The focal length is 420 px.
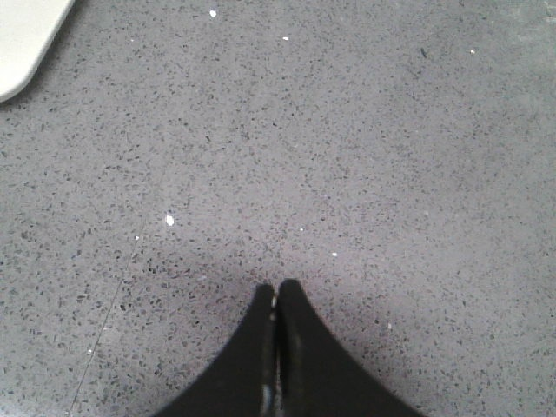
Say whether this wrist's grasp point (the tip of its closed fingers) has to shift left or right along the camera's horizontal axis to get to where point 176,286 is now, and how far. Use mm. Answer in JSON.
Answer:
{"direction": "left", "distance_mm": 60}

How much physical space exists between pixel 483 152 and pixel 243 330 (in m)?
0.309

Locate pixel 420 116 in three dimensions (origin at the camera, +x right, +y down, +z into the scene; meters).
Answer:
(0.111, -0.065, 0.338)

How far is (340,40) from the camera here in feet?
1.143

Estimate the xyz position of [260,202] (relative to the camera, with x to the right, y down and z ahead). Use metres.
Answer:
(-0.014, 0.002, 0.275)

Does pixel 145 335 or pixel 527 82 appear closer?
pixel 145 335

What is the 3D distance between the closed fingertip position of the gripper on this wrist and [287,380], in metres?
0.026

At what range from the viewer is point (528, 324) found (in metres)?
0.290

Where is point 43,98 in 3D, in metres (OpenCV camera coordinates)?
(-0.147, -0.062, 0.266)

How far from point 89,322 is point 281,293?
0.526 ft

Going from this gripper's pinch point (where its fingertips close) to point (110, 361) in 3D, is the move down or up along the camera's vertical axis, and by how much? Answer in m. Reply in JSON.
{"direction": "down", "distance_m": 0.052}

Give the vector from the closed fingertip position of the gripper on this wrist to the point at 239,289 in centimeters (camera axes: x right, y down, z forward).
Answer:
(-2.5, 2.2, 13.4)

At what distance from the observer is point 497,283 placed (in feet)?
0.973

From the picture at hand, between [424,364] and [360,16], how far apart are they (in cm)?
27.8

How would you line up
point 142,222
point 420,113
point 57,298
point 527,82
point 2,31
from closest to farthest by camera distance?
1. point 57,298
2. point 142,222
3. point 2,31
4. point 420,113
5. point 527,82

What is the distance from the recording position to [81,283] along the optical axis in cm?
23.1

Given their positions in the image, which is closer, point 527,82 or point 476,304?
point 476,304

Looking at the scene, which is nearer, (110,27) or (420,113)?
(110,27)

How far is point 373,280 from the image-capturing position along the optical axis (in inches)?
10.80

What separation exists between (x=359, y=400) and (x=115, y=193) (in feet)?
0.731

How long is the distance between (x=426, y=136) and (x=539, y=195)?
10.1 cm

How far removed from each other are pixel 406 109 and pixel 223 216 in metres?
0.174

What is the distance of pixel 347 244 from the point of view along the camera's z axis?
279mm

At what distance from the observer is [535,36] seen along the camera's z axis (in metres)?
0.414

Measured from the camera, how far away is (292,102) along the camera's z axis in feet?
1.026

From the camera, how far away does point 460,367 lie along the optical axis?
10.49 inches

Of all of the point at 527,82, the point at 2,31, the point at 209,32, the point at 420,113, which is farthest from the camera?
the point at 527,82
